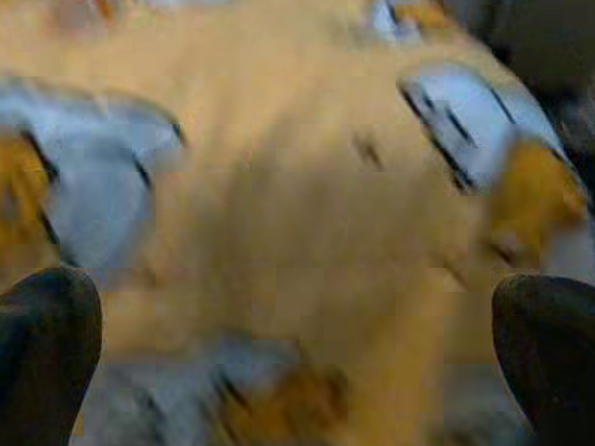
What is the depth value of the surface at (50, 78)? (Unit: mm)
467 mm.
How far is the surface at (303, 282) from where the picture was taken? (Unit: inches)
19.6 in.
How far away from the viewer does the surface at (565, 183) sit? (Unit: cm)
53.4 cm.
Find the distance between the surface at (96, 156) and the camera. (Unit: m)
0.436 m.
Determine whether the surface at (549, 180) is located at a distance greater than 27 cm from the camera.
Yes.
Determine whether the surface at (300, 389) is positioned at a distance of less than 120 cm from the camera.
Yes.
